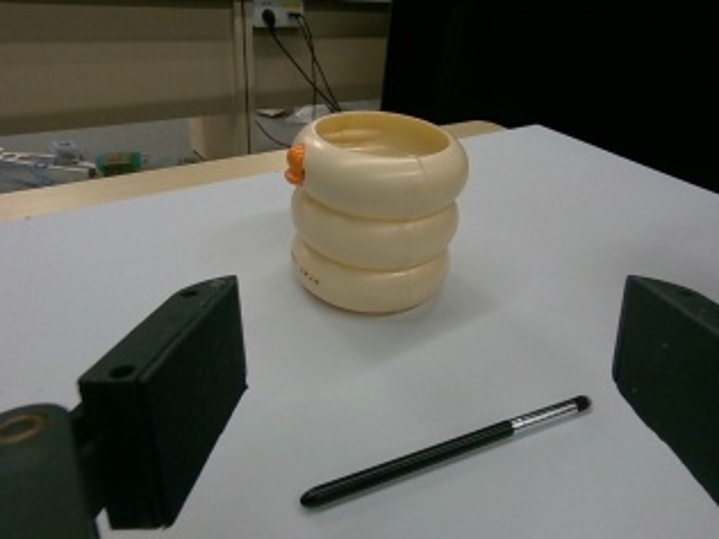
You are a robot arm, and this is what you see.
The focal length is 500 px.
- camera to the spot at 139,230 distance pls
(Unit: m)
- 0.367 m.
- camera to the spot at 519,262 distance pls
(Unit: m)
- 0.368 m.
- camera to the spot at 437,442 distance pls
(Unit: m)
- 0.228 m.
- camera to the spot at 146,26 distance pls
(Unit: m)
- 1.408 m.
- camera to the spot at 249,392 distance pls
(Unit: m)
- 0.245 m.
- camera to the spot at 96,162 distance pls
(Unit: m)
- 1.964 m.
